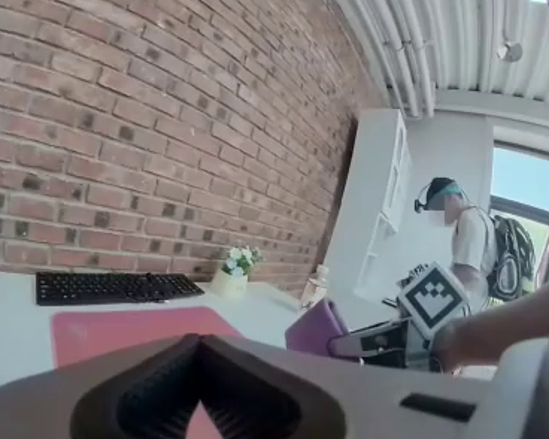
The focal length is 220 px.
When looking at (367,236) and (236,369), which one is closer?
(236,369)

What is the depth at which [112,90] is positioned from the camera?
1.361ft

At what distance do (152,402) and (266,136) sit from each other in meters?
0.940

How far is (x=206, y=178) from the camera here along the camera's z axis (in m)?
0.712

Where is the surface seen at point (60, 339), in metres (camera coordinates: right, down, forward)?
(-0.325, 0.199, 0.223)

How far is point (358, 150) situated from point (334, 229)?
1.786ft

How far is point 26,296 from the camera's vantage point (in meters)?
0.252

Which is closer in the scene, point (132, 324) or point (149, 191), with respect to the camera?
point (132, 324)

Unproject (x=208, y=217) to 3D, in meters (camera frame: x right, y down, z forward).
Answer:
(-0.225, -0.009, 0.754)

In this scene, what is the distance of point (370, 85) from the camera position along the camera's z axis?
74.54 inches

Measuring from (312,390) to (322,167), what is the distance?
1.371m

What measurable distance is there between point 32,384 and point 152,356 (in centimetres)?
4.7

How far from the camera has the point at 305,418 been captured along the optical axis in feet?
0.163

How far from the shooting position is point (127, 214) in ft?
1.697

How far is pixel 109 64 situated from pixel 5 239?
19.75 inches

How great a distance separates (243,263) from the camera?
69.7cm

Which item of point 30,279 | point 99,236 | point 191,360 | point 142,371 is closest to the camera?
point 142,371

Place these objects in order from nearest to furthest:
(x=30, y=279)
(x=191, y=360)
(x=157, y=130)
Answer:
(x=191, y=360)
(x=30, y=279)
(x=157, y=130)

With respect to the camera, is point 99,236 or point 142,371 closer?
point 142,371

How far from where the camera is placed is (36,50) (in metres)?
0.242

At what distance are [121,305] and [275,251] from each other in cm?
82.3

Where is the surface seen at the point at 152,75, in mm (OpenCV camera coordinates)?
(-299, -400, 489)

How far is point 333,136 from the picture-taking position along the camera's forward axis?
4.605 ft
